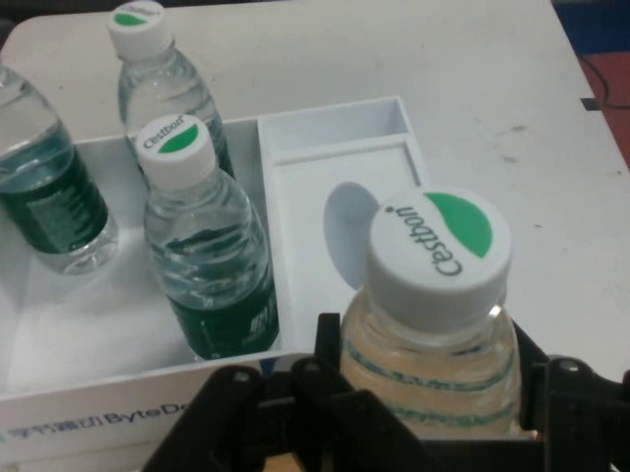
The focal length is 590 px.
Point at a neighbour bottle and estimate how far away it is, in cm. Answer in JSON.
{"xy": [431, 383], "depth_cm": 14.7}
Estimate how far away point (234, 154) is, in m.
0.442
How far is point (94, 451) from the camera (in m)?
0.363
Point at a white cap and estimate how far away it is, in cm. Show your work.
Location: (173, 145)
Edge pixels: (140, 164), (211, 140)
Size in pixels = √((211 − 140)² + (164 − 140)²) = 75 px
Physical size ≈ 3.1 cm
Depth = focal length × physical size / size in pixels = 590 × 3.1 / 75 = 24.4 cm
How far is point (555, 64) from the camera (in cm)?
56.8
